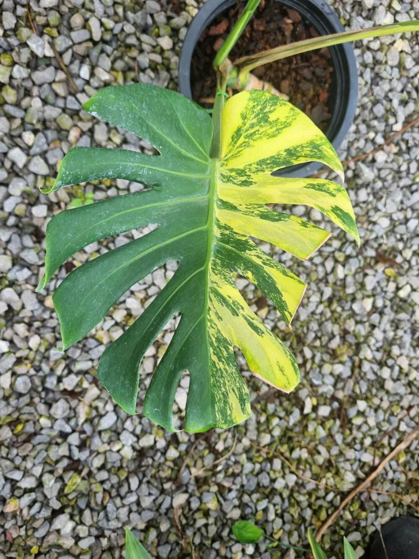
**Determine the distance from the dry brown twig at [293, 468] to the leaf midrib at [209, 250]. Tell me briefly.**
~0.37 m

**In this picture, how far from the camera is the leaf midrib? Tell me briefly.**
Its depth is about 0.55 m.

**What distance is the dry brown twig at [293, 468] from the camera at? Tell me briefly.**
Looks like 0.79 m.

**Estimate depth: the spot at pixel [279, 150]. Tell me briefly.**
Its depth is about 0.53 m.

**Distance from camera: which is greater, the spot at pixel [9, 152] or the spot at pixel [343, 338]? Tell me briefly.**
The more distant is the spot at pixel [343, 338].

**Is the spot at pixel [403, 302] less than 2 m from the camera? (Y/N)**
Y.

